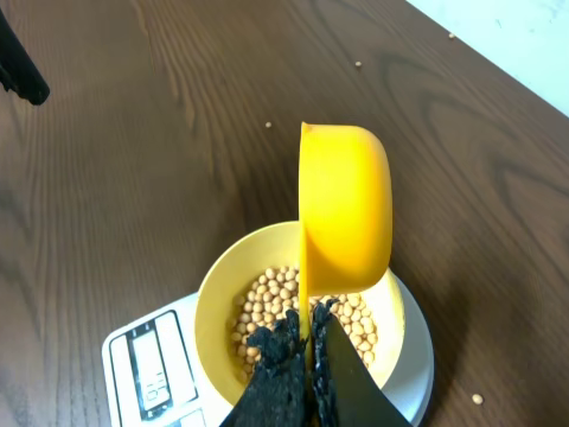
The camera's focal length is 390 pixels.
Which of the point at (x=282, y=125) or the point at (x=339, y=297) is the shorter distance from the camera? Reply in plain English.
Should be the point at (x=339, y=297).

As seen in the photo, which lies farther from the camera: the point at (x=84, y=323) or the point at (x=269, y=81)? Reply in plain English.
The more distant is the point at (x=269, y=81).

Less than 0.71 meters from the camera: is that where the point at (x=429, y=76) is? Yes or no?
Yes.

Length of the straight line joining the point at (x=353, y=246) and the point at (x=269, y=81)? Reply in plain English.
Just about 0.406 meters.

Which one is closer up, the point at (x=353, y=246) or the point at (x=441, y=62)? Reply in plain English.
The closer one is the point at (x=353, y=246).

